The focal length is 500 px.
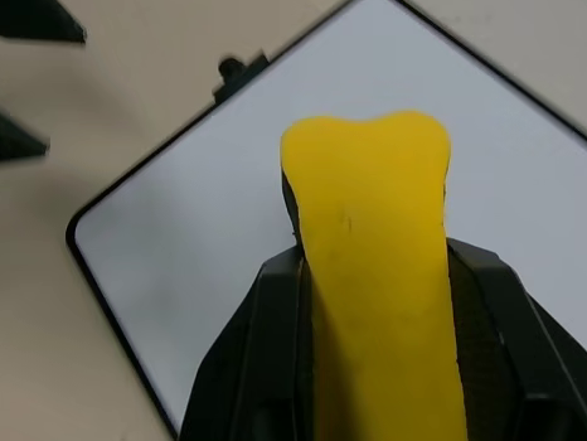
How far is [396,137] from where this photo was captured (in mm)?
99

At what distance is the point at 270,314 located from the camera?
7.5 cm

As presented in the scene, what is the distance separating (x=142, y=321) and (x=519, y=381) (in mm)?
181

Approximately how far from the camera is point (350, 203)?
9.4 cm

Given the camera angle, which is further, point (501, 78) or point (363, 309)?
point (501, 78)

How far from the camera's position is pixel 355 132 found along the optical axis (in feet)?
0.329

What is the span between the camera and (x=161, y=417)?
0.198m

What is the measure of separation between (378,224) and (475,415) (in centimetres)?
3.6

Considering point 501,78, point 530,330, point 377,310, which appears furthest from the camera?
point 501,78

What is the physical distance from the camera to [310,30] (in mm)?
246

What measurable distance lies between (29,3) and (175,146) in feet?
0.265

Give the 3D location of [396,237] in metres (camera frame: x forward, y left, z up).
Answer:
(0.091, -0.019, -0.003)

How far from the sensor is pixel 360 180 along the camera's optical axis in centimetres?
9.6

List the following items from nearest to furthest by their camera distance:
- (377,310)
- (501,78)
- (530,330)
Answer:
(530,330)
(377,310)
(501,78)

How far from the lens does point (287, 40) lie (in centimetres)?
25.7

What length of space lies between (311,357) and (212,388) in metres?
0.023

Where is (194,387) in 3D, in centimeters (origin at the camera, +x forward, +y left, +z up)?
(6.6, 1.3, -2.2)

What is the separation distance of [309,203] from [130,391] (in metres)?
0.149

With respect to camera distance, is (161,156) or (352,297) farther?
(161,156)

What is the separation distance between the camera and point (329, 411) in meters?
0.085

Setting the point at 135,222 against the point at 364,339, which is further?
the point at 135,222

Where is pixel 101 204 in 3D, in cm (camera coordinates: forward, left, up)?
(24.0, 9.0, 0.7)
